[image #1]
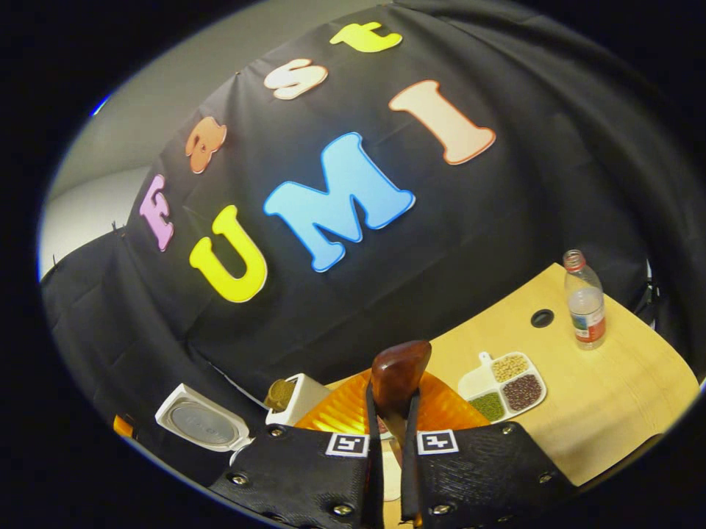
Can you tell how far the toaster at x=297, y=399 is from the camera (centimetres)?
roughly 46.5cm
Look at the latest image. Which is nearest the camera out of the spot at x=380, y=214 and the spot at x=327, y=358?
the spot at x=380, y=214
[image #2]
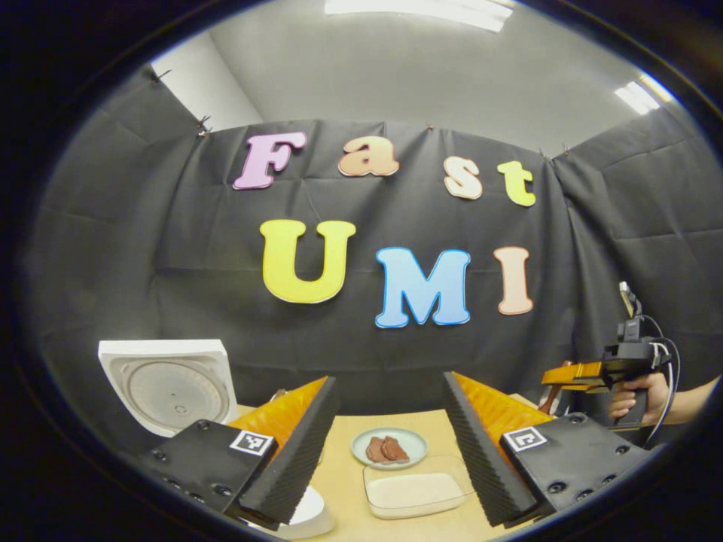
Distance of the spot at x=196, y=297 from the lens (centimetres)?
roughly 77.3cm
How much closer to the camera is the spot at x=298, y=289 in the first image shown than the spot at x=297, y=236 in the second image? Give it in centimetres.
16.2cm
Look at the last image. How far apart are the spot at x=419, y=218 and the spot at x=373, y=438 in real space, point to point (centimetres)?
roughly 85.1cm
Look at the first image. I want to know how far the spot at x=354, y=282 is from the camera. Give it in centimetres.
roughly 63.4cm
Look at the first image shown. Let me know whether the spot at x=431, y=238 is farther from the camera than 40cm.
yes
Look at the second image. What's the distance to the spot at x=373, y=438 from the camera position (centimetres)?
roughly 54.8cm
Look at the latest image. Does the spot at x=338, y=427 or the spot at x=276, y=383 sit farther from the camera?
the spot at x=276, y=383
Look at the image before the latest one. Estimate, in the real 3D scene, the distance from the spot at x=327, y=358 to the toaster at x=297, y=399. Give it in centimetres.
roughly 26.8cm
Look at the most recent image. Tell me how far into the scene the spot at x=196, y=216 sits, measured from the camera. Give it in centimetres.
roughly 81.9cm
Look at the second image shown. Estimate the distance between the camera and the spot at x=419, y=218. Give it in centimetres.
roughly 84.1cm
